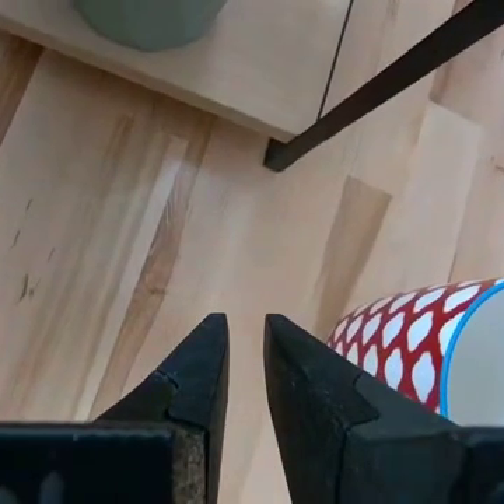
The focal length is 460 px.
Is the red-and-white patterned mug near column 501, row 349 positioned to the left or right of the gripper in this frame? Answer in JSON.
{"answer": "right"}

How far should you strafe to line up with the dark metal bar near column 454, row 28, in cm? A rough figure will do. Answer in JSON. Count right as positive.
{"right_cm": 6}

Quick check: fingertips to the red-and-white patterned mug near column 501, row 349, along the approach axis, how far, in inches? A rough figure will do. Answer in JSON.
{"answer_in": 3}

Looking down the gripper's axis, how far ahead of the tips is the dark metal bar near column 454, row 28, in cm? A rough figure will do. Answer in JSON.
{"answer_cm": 4}

